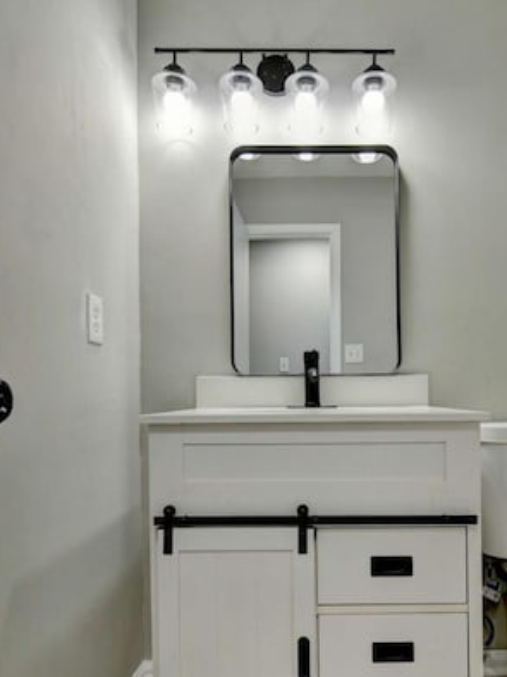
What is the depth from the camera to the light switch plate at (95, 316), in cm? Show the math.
Edges: (94, 293), (96, 345)
Physical span across the view: about 13.8 cm
Apparent span = sqrt((96 - 94)^2 + (345 - 293)^2) = 52 px
Focal length: about 490 px
Distance from the camera = focal length * physical span / apparent span = 490 * 13.8 / 52 = 130.0 cm
